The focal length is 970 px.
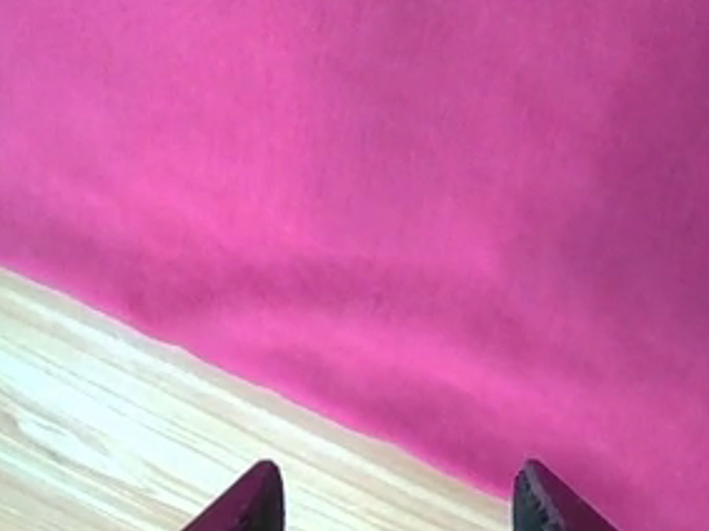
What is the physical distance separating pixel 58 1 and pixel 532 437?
0.12 metres

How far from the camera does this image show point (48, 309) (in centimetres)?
23.9

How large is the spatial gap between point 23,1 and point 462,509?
0.14m

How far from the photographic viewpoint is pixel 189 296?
21.5cm

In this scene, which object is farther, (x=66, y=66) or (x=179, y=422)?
(x=179, y=422)

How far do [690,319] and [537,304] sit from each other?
0.03 m

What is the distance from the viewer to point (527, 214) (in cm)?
16.8

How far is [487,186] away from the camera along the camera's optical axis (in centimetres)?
16.9

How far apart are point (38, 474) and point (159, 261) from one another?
10.7 centimetres

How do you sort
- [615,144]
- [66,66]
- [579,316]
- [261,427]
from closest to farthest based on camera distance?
[615,144], [579,316], [66,66], [261,427]

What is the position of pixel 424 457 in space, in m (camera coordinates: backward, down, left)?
(-0.211, 0.042, -0.016)

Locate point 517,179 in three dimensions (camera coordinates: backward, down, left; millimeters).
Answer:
(-165, -14, -28)

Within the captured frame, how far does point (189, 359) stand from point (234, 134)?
6.4 cm

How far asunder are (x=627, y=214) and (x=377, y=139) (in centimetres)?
4.5

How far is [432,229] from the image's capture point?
178 millimetres

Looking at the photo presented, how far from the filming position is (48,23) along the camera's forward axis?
191 mm

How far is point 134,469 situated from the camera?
0.859 ft

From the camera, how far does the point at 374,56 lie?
165 mm

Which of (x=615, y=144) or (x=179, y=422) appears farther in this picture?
(x=179, y=422)

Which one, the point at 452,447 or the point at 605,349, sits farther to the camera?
the point at 452,447

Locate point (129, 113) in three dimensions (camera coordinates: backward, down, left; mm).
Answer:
(-194, -29, 44)

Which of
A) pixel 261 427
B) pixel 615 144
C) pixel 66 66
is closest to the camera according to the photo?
pixel 615 144

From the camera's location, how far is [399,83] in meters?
0.17
